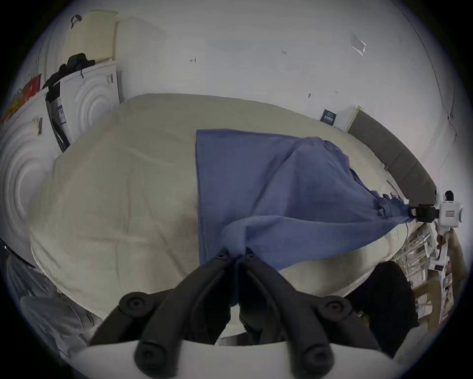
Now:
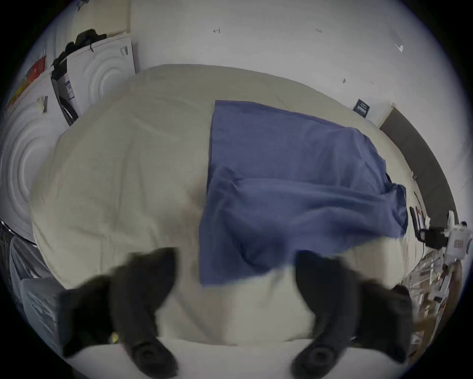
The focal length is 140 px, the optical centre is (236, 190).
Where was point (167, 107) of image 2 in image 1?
[156, 138]
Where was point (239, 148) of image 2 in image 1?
[219, 169]
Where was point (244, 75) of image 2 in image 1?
[219, 103]
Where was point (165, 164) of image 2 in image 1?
[162, 187]
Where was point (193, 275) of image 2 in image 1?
[196, 269]
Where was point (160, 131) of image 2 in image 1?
[153, 159]
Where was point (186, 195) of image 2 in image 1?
[183, 209]
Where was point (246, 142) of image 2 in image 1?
[225, 164]
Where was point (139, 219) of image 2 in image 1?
[146, 231]
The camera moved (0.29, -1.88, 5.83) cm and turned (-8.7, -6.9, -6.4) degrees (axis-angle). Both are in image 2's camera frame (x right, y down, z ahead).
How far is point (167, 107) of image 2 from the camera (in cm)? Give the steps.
Same point in image 1: (156, 138)
Lens distortion: too large to triangulate
Estimated depth ≈ 28.9 cm
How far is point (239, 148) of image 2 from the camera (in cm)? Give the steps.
Same point in image 1: (219, 169)
Lens distortion: small
Without the rotation = (219, 169) rotated by (8.7, 6.9, 6.4) degrees = (239, 146)
Disparity in y = 146 - 148 = -2 px, too small to triangulate
Estimated depth ≈ 24.3 cm
